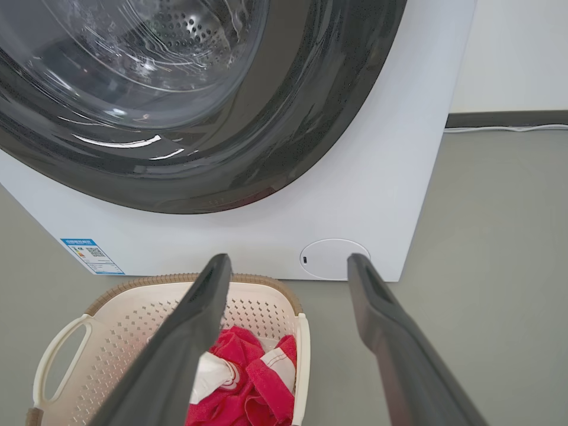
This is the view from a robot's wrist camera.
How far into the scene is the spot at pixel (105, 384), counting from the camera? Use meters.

0.376 m.

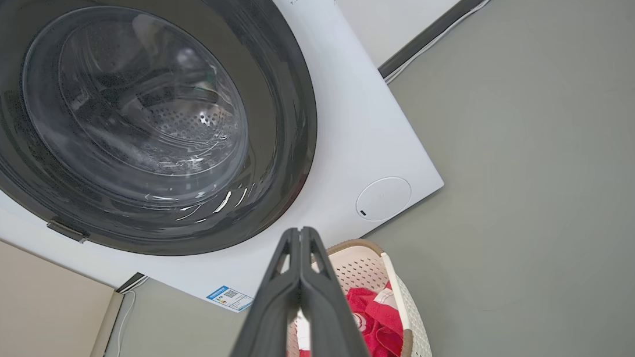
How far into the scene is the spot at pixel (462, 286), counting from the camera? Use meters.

0.483 m.

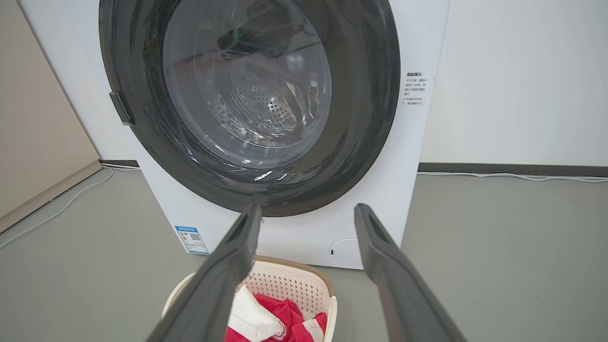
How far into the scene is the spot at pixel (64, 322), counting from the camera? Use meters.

0.594 m.

